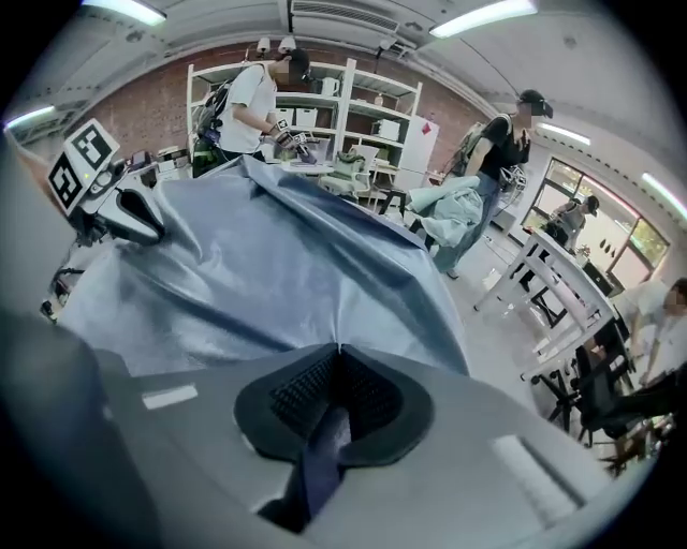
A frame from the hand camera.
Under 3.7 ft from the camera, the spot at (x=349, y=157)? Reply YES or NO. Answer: NO
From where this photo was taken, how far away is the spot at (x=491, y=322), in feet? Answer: Approx. 3.6 ft
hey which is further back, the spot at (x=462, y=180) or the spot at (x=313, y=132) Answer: The spot at (x=313, y=132)
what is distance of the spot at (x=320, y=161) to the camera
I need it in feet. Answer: Approx. 6.4 ft
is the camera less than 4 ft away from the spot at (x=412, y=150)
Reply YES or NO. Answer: NO
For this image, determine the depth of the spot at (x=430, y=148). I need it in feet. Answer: Approx. 6.8 ft
